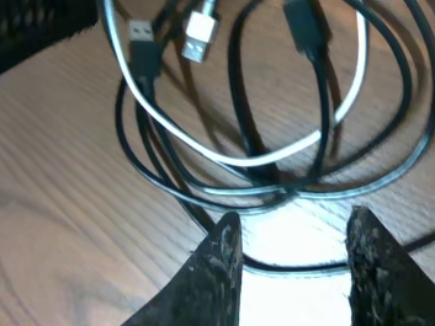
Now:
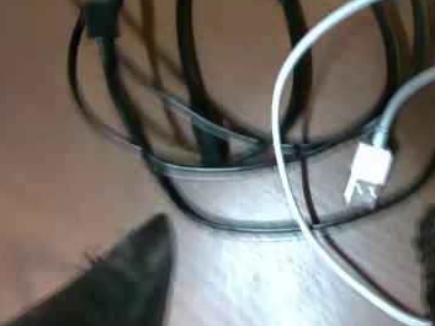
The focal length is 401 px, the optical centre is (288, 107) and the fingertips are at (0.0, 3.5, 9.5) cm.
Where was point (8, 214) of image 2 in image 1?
[64, 251]
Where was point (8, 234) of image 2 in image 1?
[65, 270]
